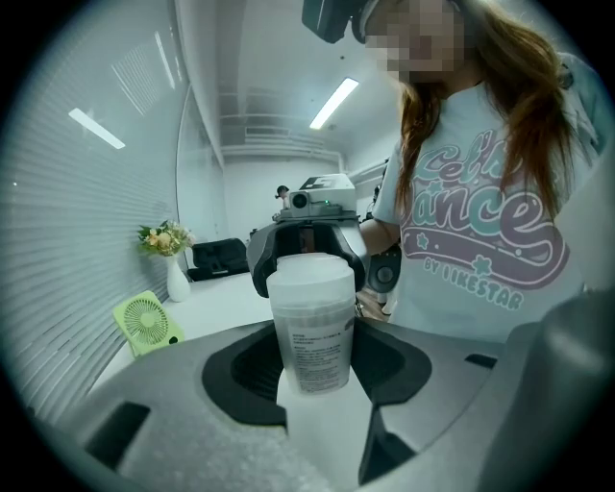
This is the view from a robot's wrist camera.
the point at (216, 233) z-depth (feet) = 5.7
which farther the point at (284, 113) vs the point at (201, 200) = point at (284, 113)
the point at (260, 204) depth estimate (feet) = 10.0
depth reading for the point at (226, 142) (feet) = 7.8
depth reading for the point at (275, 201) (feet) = 10.5
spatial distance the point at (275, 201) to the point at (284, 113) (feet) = 6.3
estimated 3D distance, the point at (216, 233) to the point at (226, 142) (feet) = 7.0
